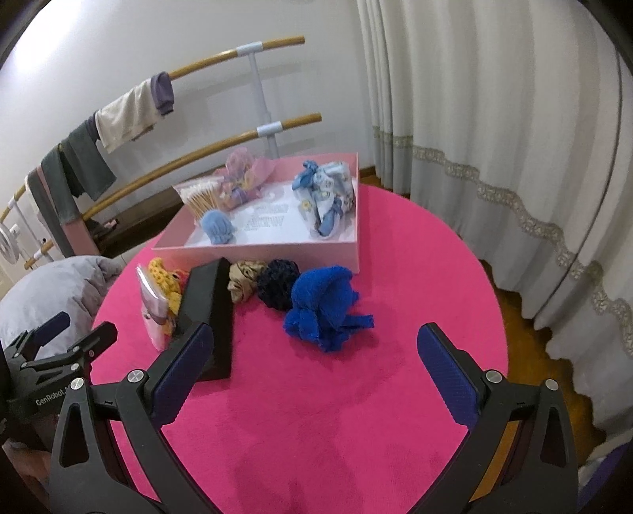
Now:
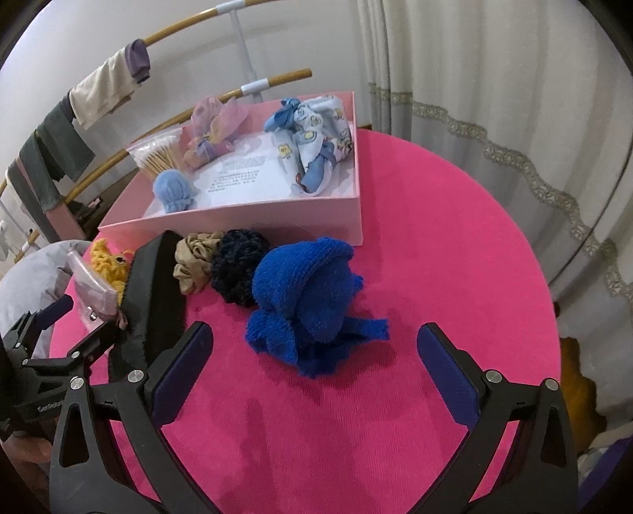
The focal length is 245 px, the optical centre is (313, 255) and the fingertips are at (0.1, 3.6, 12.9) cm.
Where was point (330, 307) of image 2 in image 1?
[339, 305]
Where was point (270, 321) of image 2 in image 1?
[302, 313]
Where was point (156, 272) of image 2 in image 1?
[216, 286]
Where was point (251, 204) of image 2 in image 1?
[280, 243]
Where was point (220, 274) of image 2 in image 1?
[266, 288]
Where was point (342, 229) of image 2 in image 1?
[345, 262]
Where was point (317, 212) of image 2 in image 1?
[328, 251]
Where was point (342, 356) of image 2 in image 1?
[344, 339]
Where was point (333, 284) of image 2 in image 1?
[341, 292]
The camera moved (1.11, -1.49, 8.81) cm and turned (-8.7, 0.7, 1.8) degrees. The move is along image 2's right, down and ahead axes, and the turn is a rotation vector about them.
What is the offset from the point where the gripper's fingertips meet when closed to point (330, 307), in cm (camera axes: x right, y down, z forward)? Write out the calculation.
In image 1: (339, 305)
Lens distortion: small
With the camera's turn undone = (339, 305) rotated by (8.7, -0.7, -1.8) degrees = (336, 266)
Disparity in y = 266 − 307 = -41 px
Pixels from centre = 266 − 255 = 11 px
Depth = (focal length × move down − pixels from centre × move ahead) / disparity = (245 × (-1.49) − 11 × 8.81) / (-41) = (-365.05 − 96.91) / (-41) = -461.96 / (-41) = 11.3 cm
Right of the camera = (x − centre x) × depth / focal length = (330 − 313) × 11.3 / 245 = 0.8 cm
Down from the camera = (y − centre y) × depth / focal length = (307 − 255) × 11.3 / 245 = 2.4 cm
From the fingertips = (right, down, depth) − fingertips = (0.8, 2.4, 11.3) − (0.1, 3.6, 12.9) = (0.7, -1.2, -1.6) cm
Is that point where the fingertips would close? maybe
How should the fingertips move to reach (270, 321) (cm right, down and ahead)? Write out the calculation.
In image 1: (302, 313)
Lens distortion: small
With the camera's turn undone = (302, 313) rotated by (8.7, -0.7, -1.8) degrees = (301, 275)
Disparity in y = 275 − 321 = -46 px
Pixels from centre = 275 − 255 = 20 px
Depth = (focal length × move down − pixels from centre × move ahead) / disparity = (245 × (-1.49) − 20 × 8.81) / (-46) = (-365.05 − 176.2) / (-46) = -541.25 / (-46) = 11.8 cm
Right of the camera = (x − centre x) × depth / focal length = (270 − 313) × 11.8 / 245 = -2.1 cm
Down from the camera = (y − centre y) × depth / focal length = (321 − 255) × 11.8 / 245 = 3.2 cm
From the fingertips = (right, down, depth) − fingertips = (-2.1, 3.2, 11.8) − (0.1, 3.6, 12.9) = (-2.2, -0.4, -1.1) cm
Is that point where the fingertips would close? maybe
